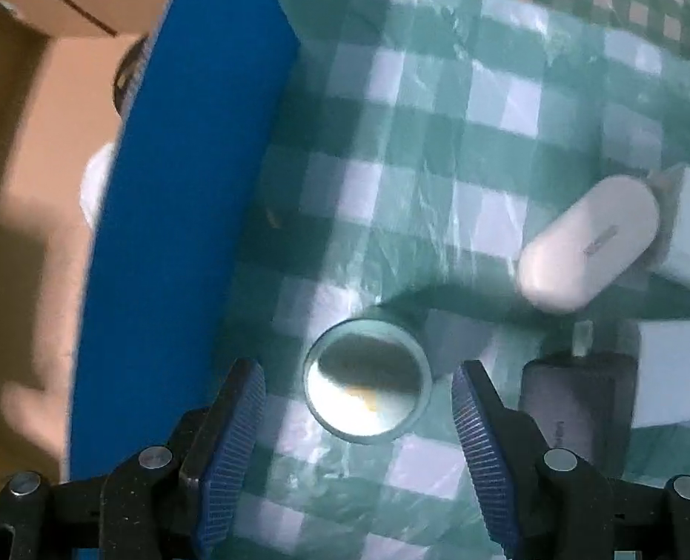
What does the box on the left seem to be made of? It seems to be made of cardboard.
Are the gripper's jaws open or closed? Open
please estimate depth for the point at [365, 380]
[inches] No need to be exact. roughly 6 in
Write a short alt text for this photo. A robot gripper hovers over a round container on a green and white checked tablecloth, beside a blue-sided box.
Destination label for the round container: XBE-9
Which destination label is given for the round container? The round container's destination label is XBE-9.
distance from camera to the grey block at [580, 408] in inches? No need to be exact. roughly 6 in
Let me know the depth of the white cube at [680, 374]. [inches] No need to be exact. roughly 6 in
